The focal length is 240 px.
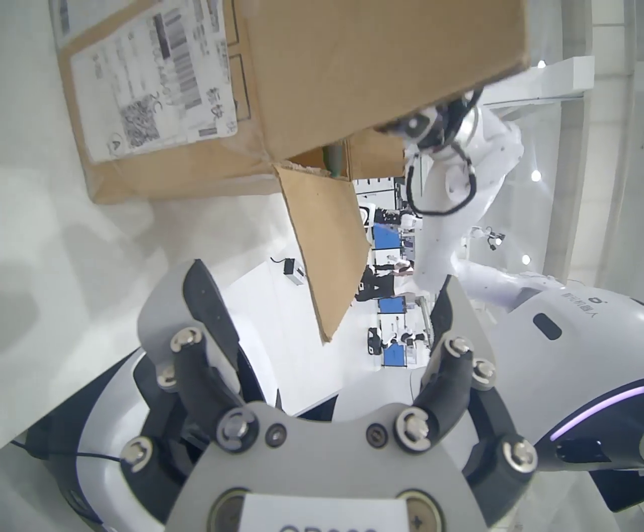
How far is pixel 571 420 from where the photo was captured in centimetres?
30.0

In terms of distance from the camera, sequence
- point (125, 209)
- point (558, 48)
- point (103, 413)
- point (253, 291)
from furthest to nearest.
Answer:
point (558, 48) > point (253, 291) > point (103, 413) > point (125, 209)

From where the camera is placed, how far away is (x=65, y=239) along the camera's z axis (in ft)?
0.530

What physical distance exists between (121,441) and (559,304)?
834 mm

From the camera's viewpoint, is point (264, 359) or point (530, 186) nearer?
point (264, 359)

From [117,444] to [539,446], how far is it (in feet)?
2.385

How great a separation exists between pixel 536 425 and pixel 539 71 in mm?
7792

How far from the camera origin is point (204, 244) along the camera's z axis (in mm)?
298

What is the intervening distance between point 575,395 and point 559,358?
2.09 inches

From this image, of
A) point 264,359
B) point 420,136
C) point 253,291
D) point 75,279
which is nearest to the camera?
point 75,279

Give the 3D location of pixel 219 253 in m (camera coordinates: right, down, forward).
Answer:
(-0.149, -0.017, 0.324)

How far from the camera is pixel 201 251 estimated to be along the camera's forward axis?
29.2 centimetres

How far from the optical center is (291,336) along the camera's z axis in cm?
202.1

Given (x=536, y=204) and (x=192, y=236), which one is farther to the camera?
(x=536, y=204)

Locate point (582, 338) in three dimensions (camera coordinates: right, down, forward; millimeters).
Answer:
(372, 106, 324)

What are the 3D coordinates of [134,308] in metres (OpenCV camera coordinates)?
(-0.173, 0.038, 0.207)

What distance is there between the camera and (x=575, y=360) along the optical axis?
31.8cm

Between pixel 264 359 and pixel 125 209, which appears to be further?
pixel 264 359

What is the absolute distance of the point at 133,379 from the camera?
49.3cm

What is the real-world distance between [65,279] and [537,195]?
8.245 metres

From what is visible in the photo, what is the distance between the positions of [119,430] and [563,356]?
78.1 centimetres

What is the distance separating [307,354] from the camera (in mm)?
2304

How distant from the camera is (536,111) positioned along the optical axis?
549.3cm
